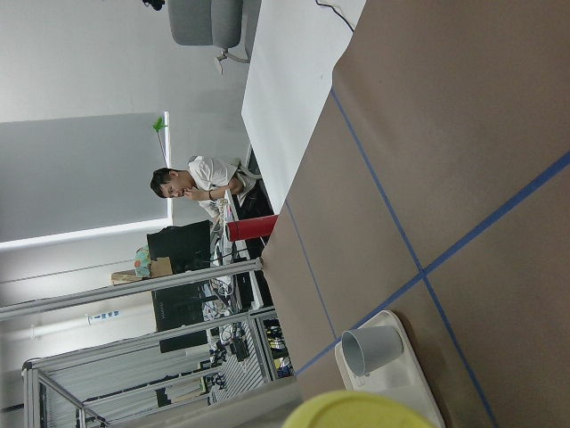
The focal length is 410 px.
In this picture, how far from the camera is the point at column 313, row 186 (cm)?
95.3 centimeters
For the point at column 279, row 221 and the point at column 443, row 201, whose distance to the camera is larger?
The point at column 279, row 221
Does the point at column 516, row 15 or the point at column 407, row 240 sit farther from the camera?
The point at column 407, row 240
